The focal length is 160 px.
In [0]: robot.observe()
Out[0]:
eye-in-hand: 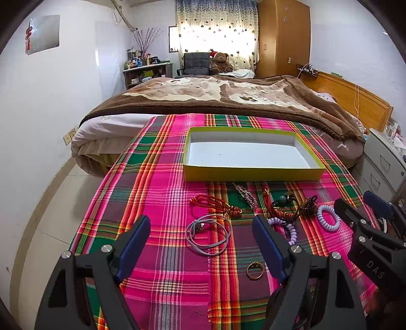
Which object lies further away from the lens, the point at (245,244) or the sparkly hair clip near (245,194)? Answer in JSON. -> {"value": "sparkly hair clip near (245,194)"}
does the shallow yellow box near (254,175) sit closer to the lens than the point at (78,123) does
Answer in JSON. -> {"value": true}
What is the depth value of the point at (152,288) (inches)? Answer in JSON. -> {"value_in": 5.2}
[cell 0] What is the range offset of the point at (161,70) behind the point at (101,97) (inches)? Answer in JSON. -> {"value_in": 23.2}
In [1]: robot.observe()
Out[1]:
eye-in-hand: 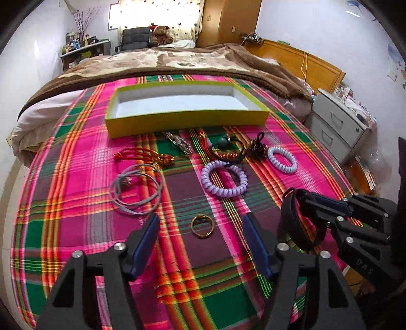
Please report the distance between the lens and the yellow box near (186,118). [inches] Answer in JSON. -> {"value_in": 8.4}
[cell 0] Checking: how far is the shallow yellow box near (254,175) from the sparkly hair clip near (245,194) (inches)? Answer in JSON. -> {"value_in": 1.5}
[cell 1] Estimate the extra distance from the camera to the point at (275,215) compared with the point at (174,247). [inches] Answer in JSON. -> {"value_in": 1.3}
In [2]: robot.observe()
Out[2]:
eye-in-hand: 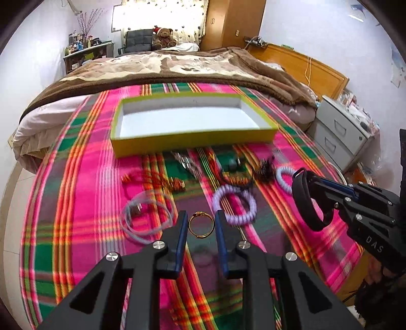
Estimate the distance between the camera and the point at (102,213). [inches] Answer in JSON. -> {"value_in": 5.7}
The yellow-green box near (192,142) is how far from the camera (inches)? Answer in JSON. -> {"value_in": 8.5}
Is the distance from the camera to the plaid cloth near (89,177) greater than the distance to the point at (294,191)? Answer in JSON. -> {"value": true}
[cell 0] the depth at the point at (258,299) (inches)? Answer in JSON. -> {"value_in": 4.8}
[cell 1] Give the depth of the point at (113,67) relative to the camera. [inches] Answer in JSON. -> {"value_in": 26.2}
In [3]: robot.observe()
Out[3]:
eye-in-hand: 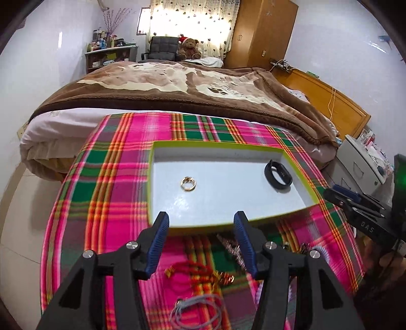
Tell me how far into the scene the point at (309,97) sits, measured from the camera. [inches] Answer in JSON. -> {"value_in": 45.8}
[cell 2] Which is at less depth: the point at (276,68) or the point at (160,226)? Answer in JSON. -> {"value": "point at (160,226)"}
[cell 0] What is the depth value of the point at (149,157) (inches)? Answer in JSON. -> {"value_in": 12.3}
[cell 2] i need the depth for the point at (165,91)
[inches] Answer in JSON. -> {"value_in": 14.4}
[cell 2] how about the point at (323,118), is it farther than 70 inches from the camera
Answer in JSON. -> {"value": false}
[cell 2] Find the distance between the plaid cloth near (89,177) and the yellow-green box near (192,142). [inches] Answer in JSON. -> {"value_in": 6.0}
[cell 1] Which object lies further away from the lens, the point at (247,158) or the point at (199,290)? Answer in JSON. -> {"value": "point at (247,158)"}
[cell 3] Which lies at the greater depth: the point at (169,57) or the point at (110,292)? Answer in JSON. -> {"value": "point at (169,57)"}
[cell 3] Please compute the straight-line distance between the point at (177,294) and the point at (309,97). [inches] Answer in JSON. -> {"value_in": 70.1}
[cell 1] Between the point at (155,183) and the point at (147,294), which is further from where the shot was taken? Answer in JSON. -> {"value": "point at (155,183)"}
